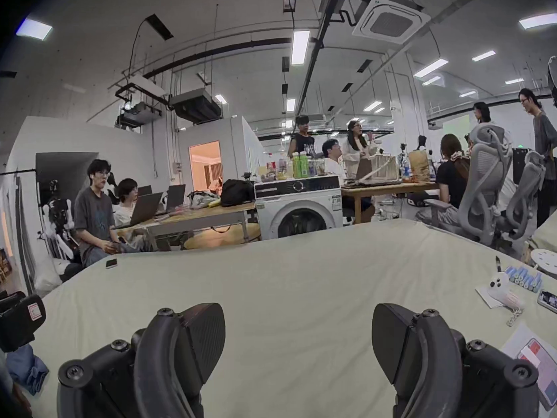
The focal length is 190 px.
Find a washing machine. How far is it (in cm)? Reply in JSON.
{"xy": [294, 206], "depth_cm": 126.2}
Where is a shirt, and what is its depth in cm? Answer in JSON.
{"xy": [448, 176], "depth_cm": 108.3}
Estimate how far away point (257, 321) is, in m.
0.375
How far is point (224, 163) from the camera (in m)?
5.716
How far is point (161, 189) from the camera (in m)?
4.887
